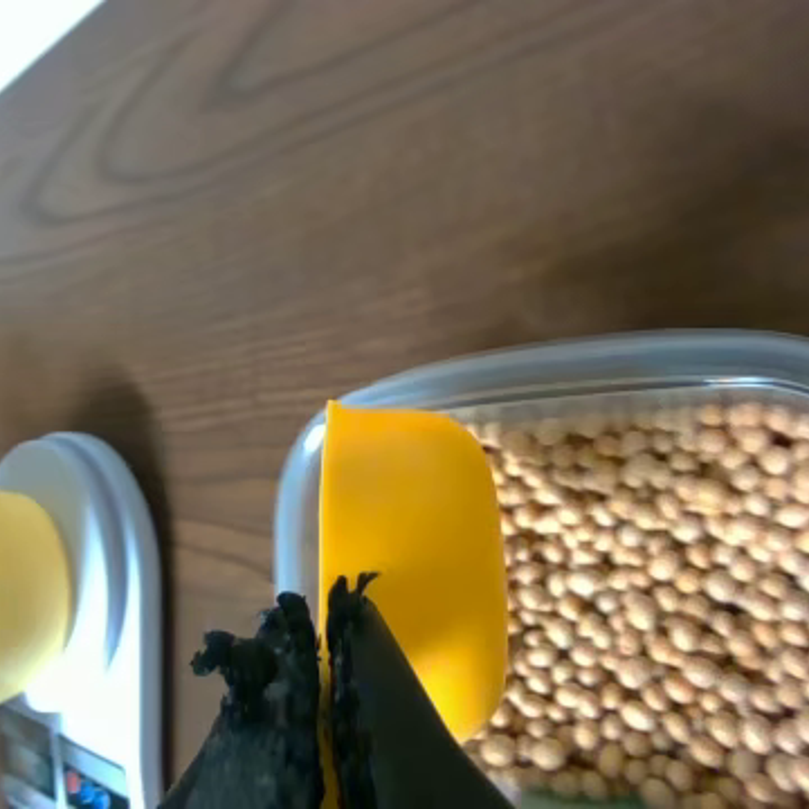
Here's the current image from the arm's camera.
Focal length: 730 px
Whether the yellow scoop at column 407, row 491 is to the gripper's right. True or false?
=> True.
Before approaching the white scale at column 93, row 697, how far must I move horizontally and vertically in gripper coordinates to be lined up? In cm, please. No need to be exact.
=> 11 to the left, 22 down
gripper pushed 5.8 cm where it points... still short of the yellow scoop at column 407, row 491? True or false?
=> False.
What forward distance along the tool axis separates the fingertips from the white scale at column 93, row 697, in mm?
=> 201
